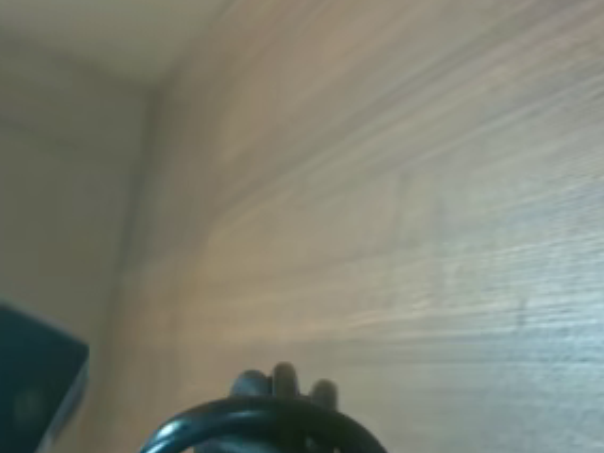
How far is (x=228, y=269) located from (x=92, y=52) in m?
0.455

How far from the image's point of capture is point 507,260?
0.319 m

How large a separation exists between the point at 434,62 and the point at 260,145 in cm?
23.7

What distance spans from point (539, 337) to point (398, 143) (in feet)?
0.562

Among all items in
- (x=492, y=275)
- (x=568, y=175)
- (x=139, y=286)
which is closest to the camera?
(x=568, y=175)

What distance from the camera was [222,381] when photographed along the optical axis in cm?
57.1

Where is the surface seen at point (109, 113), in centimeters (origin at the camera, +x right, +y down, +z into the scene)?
(-26.0, -15.1, 96.7)

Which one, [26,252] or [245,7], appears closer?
[245,7]

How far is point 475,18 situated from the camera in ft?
1.267

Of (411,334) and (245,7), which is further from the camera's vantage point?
(245,7)

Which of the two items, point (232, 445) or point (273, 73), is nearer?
point (232, 445)

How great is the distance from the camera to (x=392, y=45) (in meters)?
0.458

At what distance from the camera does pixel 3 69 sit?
3.014 ft

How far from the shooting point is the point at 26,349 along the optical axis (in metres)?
0.179

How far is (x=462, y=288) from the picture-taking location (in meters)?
0.342

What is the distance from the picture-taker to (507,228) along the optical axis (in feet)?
1.066

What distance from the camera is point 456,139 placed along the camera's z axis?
0.375 meters

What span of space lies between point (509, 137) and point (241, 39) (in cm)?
44.0

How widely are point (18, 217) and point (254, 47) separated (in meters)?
0.413

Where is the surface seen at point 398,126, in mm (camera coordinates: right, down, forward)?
(60, -61, 429)

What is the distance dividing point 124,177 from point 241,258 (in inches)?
16.77

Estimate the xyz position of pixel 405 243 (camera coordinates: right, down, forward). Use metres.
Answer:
(0.059, 0.010, 0.393)

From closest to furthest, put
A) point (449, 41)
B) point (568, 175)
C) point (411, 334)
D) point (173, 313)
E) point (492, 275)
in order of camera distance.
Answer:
point (568, 175) → point (492, 275) → point (411, 334) → point (449, 41) → point (173, 313)
